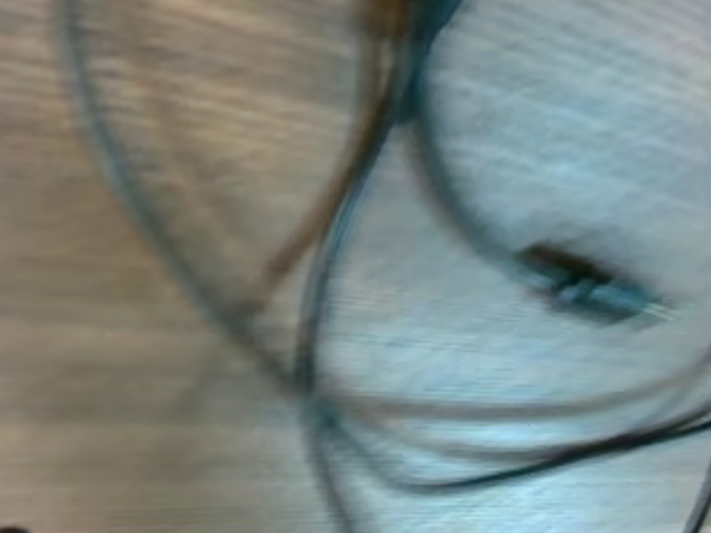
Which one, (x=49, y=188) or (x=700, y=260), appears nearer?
(x=49, y=188)

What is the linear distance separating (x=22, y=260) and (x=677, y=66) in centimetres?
12.9

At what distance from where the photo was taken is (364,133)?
0.13 m

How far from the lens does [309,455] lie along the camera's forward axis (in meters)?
0.16

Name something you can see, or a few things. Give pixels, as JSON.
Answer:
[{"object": "cable", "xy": [455, 485]}]

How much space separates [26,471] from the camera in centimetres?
13.7

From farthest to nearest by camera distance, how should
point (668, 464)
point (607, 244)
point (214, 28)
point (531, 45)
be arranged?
point (668, 464), point (607, 244), point (531, 45), point (214, 28)

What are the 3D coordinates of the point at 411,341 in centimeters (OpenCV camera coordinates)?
(1.2, 1.6, 15.6)

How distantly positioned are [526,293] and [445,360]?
2.3 centimetres

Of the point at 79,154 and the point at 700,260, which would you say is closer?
the point at 79,154

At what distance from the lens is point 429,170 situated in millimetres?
142

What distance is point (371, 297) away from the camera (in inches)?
5.84

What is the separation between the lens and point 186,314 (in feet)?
0.45

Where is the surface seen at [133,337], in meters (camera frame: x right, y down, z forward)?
(-0.039, 0.013, 0.134)

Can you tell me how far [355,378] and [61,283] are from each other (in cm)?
6.0

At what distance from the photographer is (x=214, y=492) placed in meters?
0.15

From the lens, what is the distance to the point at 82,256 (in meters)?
0.12
